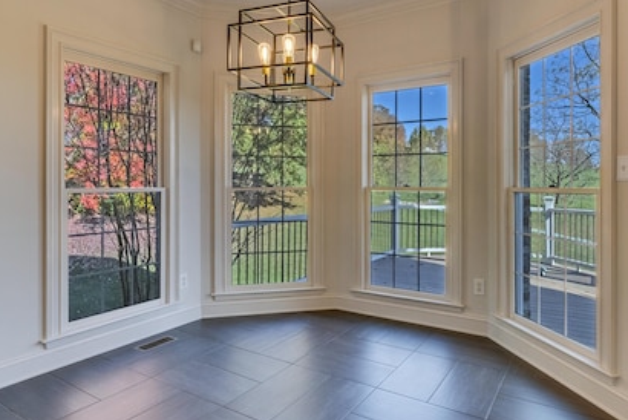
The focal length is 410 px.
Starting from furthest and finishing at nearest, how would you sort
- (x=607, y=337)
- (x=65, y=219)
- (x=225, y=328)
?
(x=225, y=328) → (x=65, y=219) → (x=607, y=337)

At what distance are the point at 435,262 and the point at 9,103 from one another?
3339 mm

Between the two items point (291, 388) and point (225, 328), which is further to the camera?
point (225, 328)

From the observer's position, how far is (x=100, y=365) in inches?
117

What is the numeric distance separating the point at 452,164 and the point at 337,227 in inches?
48.8

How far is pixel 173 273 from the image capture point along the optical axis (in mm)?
3632

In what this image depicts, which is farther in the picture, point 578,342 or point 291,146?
point 291,146

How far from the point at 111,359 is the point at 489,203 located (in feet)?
10.1

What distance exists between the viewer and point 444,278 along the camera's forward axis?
3586 millimetres

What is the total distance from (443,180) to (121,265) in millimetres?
2740

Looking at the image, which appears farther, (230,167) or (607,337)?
(230,167)

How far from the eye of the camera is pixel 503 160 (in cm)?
306

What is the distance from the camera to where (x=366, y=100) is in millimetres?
3850

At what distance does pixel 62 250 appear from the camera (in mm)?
2948

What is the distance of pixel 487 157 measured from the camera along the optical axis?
326 cm

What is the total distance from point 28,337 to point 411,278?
9.56ft

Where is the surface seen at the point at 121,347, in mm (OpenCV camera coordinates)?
(-1461, 1040, 3286)

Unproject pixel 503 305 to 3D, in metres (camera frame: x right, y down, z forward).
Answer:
(1.46, 0.73, 3.14)

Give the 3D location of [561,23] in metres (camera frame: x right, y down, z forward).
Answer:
(1.55, -1.17, 2.45)

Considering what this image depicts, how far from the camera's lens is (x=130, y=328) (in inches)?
133

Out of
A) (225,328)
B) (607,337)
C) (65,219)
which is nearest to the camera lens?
(607,337)

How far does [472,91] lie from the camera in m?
3.31

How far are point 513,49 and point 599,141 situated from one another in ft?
3.28
